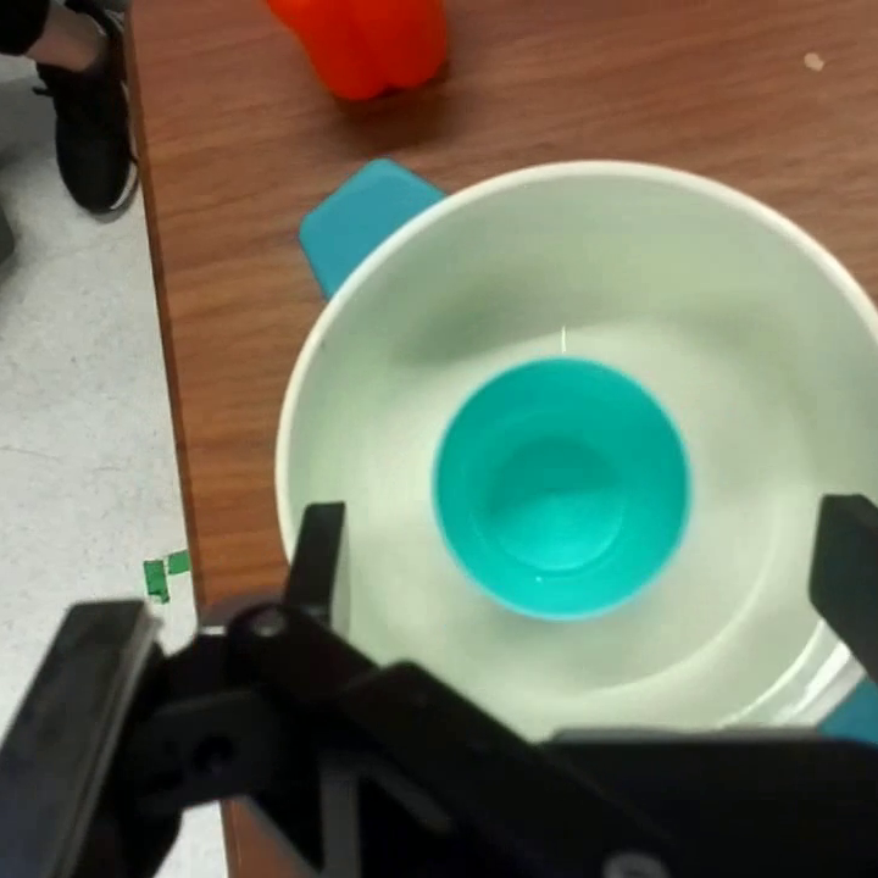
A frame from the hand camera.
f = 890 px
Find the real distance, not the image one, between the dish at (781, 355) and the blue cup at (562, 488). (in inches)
About 2.3 inches.

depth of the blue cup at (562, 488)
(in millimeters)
It's 223 millimeters away.

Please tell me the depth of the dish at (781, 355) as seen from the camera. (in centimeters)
Looks like 20.0 centimeters.

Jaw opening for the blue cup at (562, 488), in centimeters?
Something like 6.1 centimeters.

